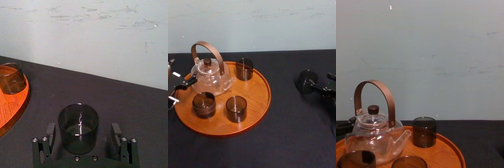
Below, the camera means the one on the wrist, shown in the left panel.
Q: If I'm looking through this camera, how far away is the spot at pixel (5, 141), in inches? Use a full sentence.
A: The spot at pixel (5, 141) appears at a camera distance of 9.6 inches.
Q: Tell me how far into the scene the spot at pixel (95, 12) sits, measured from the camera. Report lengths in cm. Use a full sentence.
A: In this image, the depth of the spot at pixel (95, 12) is roughly 34.7 centimeters.
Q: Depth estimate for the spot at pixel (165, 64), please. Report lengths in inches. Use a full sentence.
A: The estimated depth of the spot at pixel (165, 64) from the camera is 13.9 inches.
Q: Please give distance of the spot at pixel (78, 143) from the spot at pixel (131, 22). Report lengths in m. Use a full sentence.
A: From the spot at pixel (78, 143) to the spot at pixel (131, 22) it is 0.292 meters.
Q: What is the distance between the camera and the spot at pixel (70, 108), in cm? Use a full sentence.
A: The distance from the camera to the spot at pixel (70, 108) is 23.9 centimeters.
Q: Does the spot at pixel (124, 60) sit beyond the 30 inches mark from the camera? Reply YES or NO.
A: NO
